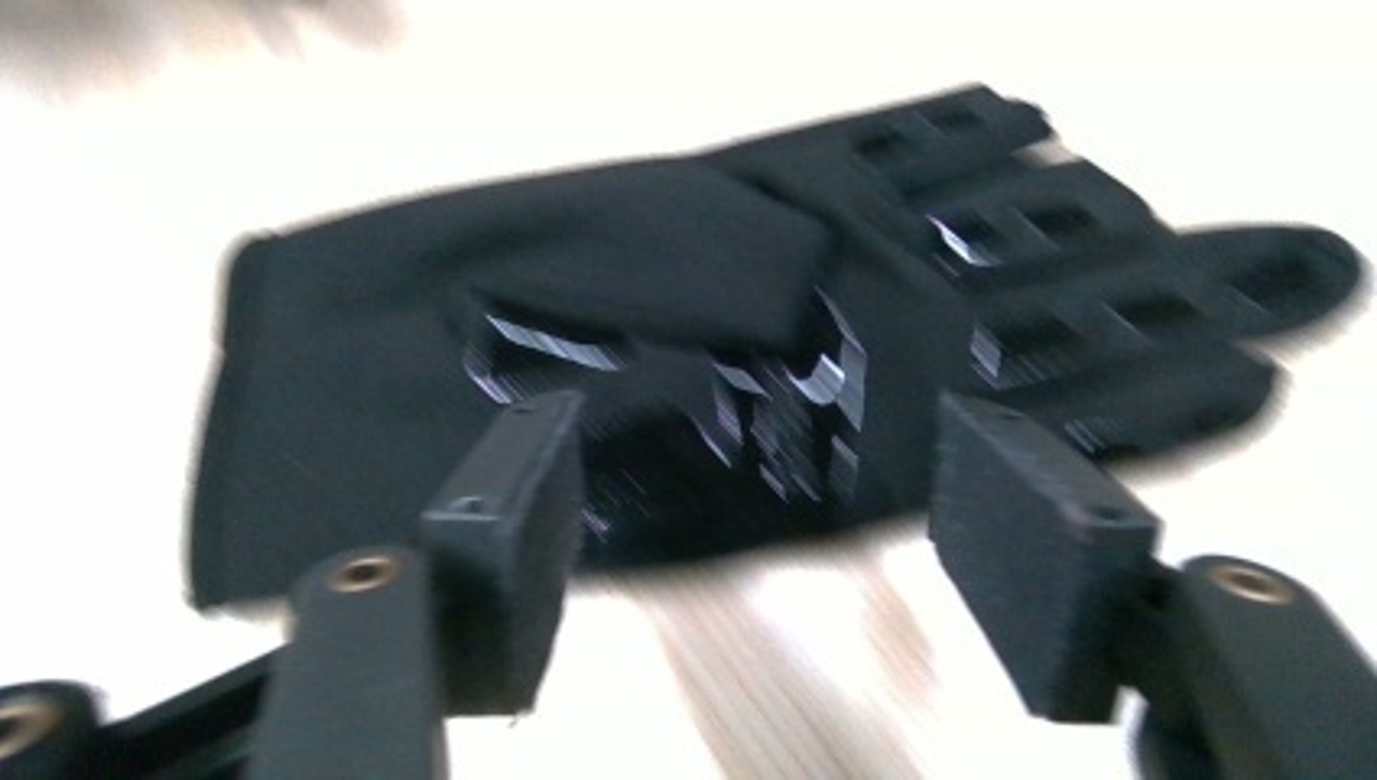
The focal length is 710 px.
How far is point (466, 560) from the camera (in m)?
0.066
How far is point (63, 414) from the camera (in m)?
0.152
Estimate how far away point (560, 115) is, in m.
0.185
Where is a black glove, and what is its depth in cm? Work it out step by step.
Position in the image: (859, 264)
Edges: (202, 449), (1310, 229)
Size in the image = √((1310 - 202)² + (449 - 229)²) = 1130 px
Real size ≈ 23.2 cm
Depth = focal length × real size / size in the image = 710 × 23.2 / 1130 = 14.6 cm
